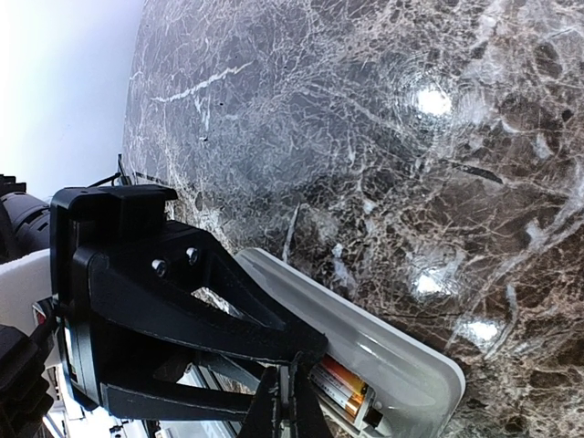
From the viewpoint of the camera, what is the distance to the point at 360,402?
0.102m

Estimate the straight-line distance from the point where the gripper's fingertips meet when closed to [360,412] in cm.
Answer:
3.7

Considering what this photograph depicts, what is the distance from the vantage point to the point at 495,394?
0.072m

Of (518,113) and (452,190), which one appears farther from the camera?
(452,190)

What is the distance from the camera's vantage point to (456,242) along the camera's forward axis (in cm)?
8.6

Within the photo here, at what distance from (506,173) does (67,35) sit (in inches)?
29.70

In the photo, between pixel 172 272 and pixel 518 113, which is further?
pixel 172 272

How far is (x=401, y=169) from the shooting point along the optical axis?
101mm

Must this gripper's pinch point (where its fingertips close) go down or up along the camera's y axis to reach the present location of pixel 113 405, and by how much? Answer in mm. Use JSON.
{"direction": "down", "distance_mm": 20}

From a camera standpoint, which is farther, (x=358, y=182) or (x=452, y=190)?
(x=358, y=182)

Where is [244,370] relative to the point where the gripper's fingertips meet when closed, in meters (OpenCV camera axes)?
(-0.017, 0.012, 0.028)

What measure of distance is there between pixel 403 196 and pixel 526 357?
2.62 inches

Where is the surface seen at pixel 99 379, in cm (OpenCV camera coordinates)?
(-7.0, 6.1, 9.4)

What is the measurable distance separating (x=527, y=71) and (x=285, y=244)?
0.420 ft

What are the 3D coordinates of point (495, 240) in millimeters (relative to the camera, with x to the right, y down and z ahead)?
(61, 6, 76)

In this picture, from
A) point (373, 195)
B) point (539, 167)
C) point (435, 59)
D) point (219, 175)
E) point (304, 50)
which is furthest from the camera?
point (219, 175)

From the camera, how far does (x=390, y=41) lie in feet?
0.319

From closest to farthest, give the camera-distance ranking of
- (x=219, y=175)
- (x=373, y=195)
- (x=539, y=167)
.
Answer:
1. (x=539, y=167)
2. (x=373, y=195)
3. (x=219, y=175)

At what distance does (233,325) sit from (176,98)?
26.9 cm

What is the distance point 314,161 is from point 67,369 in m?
0.145

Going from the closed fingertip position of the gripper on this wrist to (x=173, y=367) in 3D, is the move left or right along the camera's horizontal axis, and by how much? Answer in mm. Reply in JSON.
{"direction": "left", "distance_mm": 48}

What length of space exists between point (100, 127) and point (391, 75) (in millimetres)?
699

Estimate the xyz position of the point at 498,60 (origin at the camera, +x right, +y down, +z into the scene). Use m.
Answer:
(0.063, -0.046, 0.068)

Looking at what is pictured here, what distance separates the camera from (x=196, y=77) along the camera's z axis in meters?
0.245

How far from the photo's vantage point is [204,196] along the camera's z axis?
0.237 m

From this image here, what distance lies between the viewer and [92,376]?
0.094m

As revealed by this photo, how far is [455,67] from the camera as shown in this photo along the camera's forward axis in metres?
0.080
